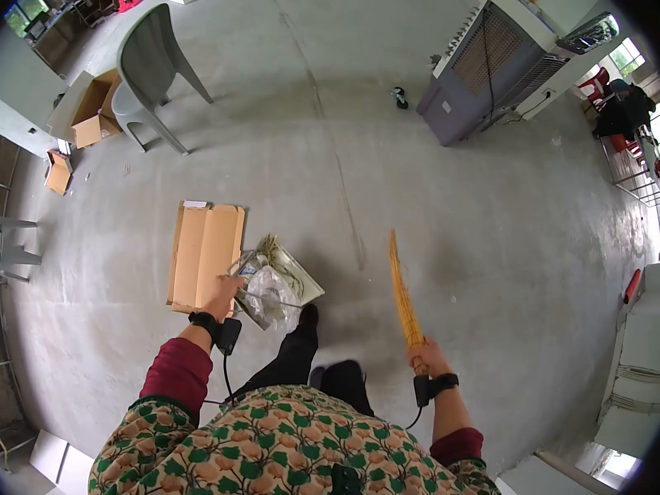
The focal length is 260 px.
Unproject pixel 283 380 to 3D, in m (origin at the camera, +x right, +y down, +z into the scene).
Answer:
(-0.119, 0.354, 0.601)

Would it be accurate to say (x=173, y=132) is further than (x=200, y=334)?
Yes

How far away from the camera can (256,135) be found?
4.181 ft

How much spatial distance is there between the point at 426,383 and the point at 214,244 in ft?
3.65

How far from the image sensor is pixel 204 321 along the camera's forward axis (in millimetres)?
408

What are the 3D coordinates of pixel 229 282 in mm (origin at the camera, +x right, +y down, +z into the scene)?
(-213, 74, 506)

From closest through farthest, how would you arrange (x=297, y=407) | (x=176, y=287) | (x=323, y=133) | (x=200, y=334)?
(x=297, y=407)
(x=200, y=334)
(x=176, y=287)
(x=323, y=133)

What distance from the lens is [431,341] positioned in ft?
1.81

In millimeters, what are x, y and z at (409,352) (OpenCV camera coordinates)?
(199, 256, 566)

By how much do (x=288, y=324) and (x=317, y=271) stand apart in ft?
1.22

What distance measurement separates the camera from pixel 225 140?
1237 mm

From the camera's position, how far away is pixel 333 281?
122.7 centimetres

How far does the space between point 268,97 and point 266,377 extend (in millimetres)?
1434

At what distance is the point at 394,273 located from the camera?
89.1 centimetres

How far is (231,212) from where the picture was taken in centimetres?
119.2

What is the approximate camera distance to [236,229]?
3.925ft

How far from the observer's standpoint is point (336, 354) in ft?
3.83

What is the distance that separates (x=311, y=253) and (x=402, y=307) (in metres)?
0.62

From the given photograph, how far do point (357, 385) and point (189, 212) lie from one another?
1.13 metres

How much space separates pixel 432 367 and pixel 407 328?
165 mm

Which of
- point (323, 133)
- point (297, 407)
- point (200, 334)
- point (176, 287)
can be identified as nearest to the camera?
point (297, 407)

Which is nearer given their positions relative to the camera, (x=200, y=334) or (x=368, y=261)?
(x=200, y=334)
